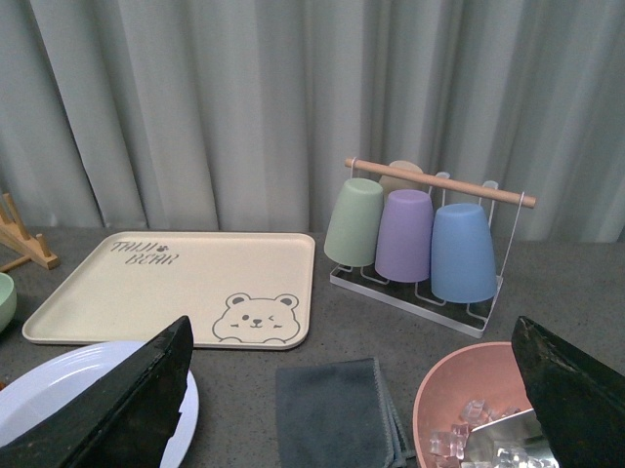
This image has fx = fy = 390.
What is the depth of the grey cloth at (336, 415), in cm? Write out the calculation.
True size ≈ 12.2 cm
Endpoints: (276, 421), (396, 411)
Size in pixels = √((396 - 276)² + (421 - 411)²) = 120 px
Depth = focal length × true size / size in pixels = 390 × 12.2 / 120 = 39.6 cm
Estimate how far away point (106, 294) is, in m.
0.582
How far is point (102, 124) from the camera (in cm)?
64.1
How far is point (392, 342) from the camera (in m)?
0.493
